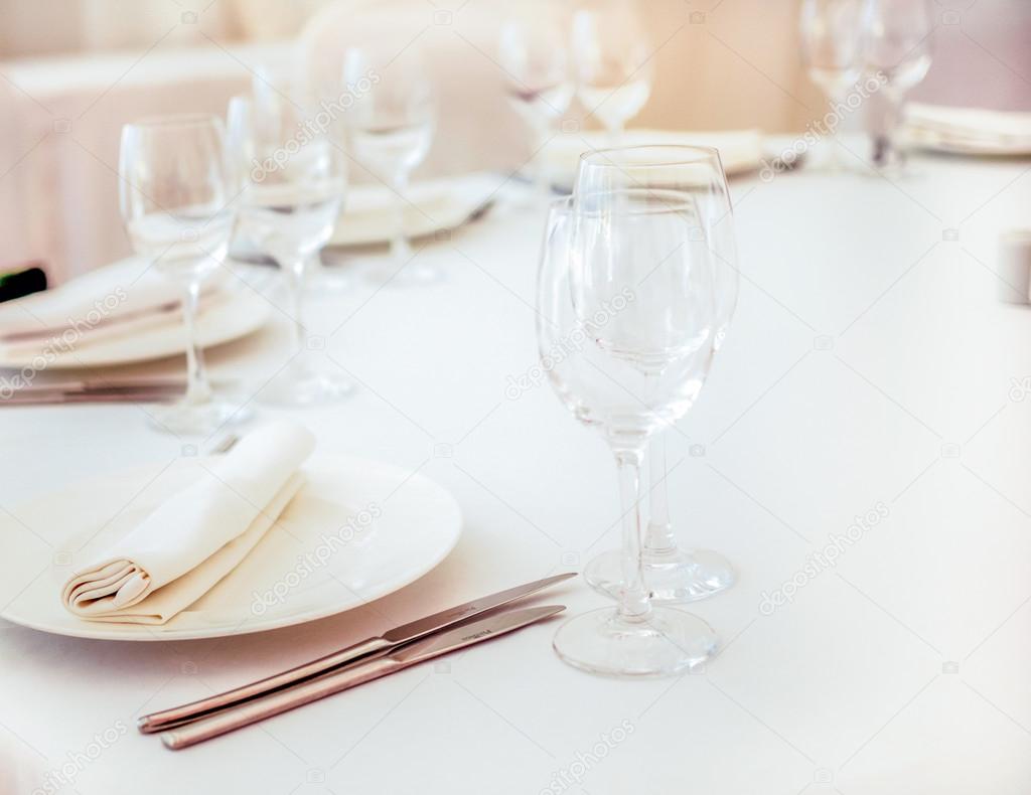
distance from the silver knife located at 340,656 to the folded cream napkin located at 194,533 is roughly 10 centimetres
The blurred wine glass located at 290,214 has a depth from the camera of 121 centimetres.
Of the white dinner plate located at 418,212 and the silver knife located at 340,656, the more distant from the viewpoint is the white dinner plate.
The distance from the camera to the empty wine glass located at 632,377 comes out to 78 centimetres.
